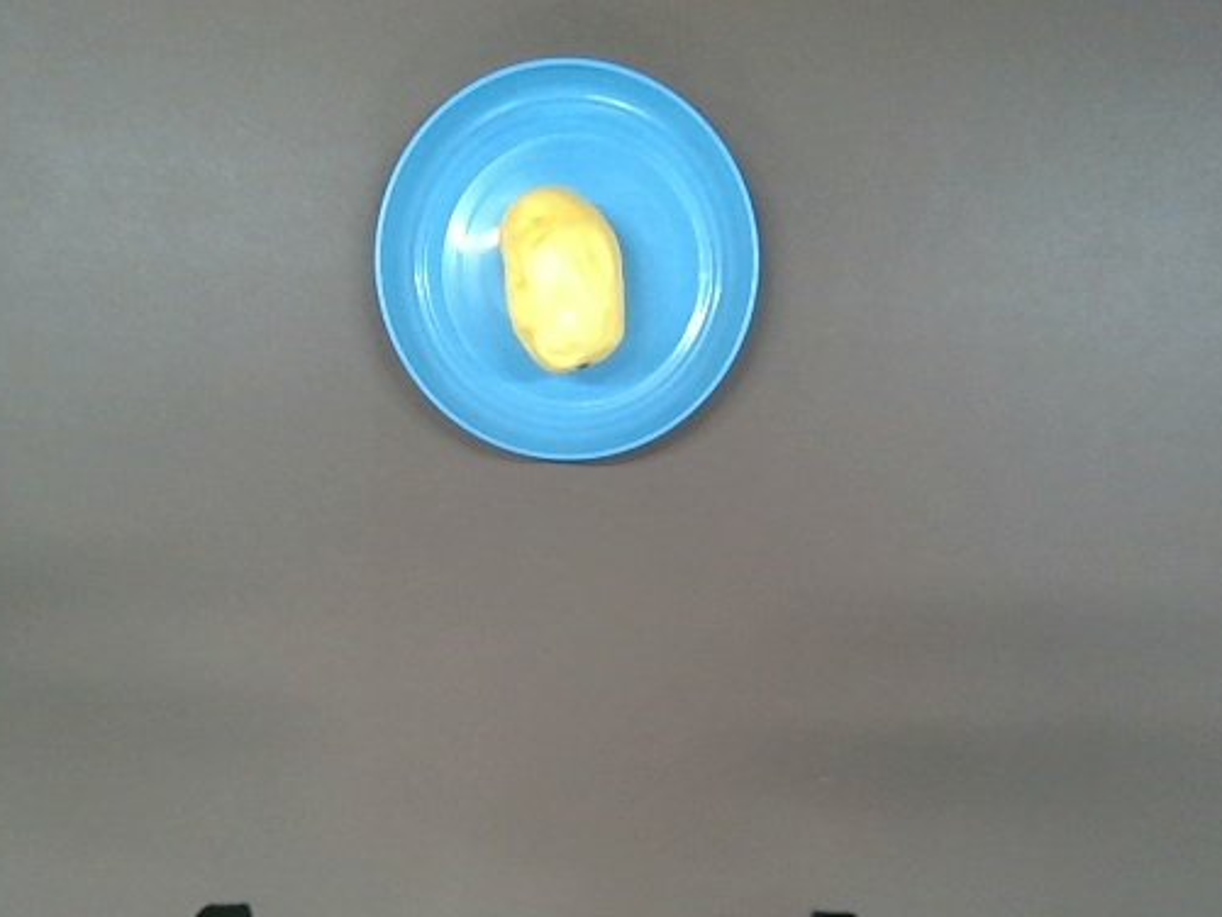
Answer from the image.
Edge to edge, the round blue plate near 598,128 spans 20.0 centimeters.
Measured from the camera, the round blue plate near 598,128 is 48.8 centimeters away.
